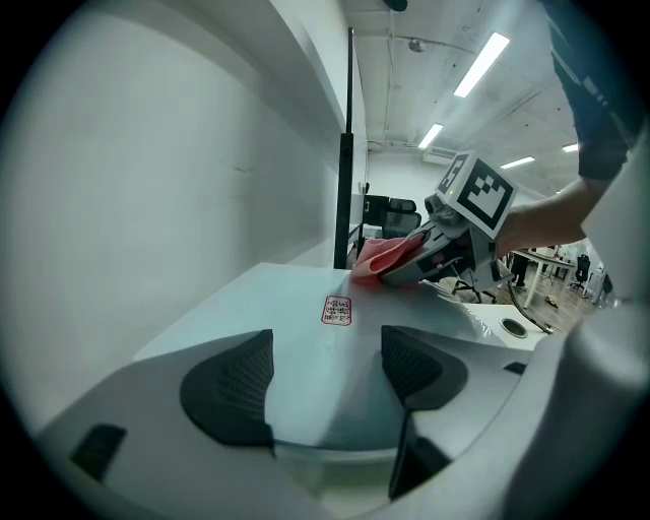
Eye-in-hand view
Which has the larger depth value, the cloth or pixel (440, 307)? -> cloth
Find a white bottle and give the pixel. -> not in frame
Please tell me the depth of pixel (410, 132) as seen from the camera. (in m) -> 3.02
